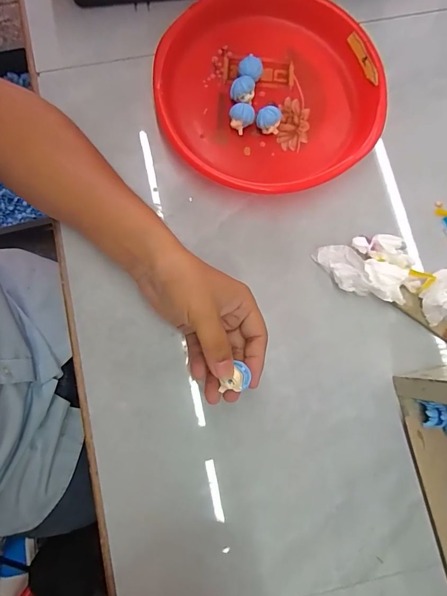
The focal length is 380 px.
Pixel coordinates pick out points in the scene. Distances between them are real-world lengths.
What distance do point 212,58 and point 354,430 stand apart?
0.445 metres

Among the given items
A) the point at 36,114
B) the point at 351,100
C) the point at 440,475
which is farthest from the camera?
the point at 351,100

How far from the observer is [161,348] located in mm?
402

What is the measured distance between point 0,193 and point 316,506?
1.136m

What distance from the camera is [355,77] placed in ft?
1.483

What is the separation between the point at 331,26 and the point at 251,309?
1.177 feet

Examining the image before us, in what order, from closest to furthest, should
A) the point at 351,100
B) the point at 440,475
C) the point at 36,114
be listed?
the point at 36,114, the point at 440,475, the point at 351,100

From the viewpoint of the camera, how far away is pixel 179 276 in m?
0.326

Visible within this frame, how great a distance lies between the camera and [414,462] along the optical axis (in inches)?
15.81

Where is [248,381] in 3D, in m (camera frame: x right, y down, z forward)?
(0.019, 0.072, 0.341)

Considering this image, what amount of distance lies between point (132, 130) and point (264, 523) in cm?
43.0

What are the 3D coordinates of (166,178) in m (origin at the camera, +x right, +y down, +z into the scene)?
(-0.068, -0.136, 0.425)

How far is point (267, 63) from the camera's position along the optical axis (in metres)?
0.459

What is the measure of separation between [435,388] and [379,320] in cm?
9.2

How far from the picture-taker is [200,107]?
0.438m

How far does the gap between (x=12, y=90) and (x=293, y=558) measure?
52.3cm

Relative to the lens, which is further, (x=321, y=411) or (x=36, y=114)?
(x=321, y=411)

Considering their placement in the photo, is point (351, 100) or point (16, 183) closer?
point (16, 183)

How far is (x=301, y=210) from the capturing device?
43.7 cm

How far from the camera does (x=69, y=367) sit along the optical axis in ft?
1.680

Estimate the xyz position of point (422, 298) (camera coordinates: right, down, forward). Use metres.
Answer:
(0.204, -0.001, 0.423)

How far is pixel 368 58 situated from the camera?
44.4 centimetres
